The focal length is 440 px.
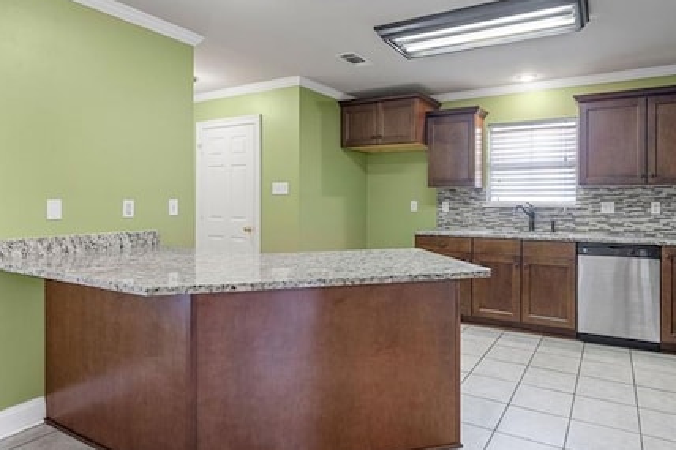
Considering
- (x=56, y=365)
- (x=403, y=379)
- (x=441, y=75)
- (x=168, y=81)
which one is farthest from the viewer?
(x=441, y=75)

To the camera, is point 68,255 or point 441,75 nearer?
point 68,255

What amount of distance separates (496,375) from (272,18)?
112 inches

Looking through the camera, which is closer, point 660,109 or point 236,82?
point 660,109

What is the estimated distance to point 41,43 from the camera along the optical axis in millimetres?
2499

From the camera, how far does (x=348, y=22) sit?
289 centimetres

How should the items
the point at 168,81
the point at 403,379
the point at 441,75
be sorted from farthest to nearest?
the point at 441,75, the point at 168,81, the point at 403,379

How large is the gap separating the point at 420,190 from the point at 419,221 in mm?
360

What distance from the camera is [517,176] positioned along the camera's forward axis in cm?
430

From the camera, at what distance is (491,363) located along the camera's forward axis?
123 inches

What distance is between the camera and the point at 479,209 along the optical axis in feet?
14.8

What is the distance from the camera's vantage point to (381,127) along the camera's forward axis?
14.9 feet

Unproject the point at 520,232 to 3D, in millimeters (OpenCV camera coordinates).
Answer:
(1741, 71, 3971)

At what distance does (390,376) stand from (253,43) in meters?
2.63

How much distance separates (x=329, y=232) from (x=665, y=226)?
3209 mm

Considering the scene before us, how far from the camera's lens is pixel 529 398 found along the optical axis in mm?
2560

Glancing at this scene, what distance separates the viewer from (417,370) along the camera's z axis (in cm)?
204

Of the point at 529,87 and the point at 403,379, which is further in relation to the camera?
the point at 529,87

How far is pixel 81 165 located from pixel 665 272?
411cm

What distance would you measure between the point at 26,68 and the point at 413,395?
102 inches

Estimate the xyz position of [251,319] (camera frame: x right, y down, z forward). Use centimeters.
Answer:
(-34, 39, 189)

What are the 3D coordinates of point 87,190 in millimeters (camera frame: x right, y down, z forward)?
(-1455, -217, 2742)

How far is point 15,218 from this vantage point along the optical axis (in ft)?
8.07
